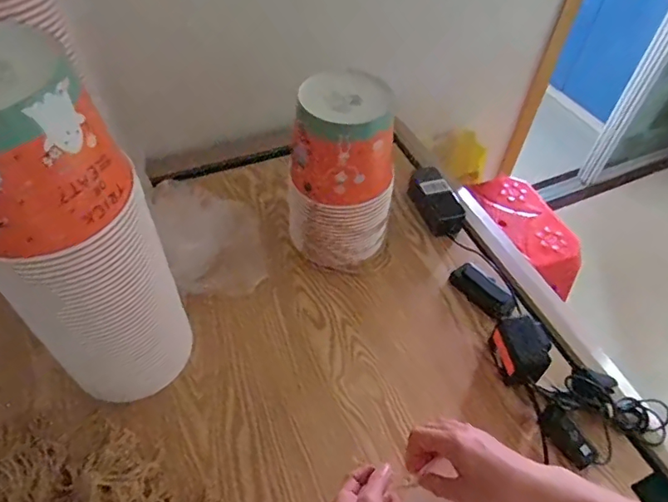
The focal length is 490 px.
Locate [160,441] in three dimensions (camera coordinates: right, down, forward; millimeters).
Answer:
(-214, 236, 602)

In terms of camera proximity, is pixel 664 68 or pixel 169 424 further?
pixel 664 68

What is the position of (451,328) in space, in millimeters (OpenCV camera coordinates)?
(176, 116, 730)

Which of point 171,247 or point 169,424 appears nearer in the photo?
point 169,424

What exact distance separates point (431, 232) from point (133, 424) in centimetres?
53.6

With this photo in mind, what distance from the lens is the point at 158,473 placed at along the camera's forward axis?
0.57 metres

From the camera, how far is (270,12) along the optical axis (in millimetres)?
1205

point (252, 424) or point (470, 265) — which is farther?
point (470, 265)

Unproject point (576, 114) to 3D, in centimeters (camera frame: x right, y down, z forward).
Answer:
(106.9, -60.3, 215.0)

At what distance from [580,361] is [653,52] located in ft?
5.16

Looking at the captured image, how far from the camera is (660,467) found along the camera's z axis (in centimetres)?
62.0

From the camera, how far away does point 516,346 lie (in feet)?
2.17

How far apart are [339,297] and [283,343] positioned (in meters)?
0.12

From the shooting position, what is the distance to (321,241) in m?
0.75

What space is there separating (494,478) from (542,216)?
78.1cm

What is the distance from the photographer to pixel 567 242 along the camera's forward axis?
1.05m

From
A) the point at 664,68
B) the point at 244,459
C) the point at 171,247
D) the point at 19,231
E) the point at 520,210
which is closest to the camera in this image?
the point at 19,231

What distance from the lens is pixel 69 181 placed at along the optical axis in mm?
390

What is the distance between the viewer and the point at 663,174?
6.705ft

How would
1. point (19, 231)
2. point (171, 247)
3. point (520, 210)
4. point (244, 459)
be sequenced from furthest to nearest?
point (520, 210), point (171, 247), point (244, 459), point (19, 231)

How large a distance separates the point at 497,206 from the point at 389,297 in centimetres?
49.7

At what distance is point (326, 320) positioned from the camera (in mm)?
725

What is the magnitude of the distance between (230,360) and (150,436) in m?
0.14
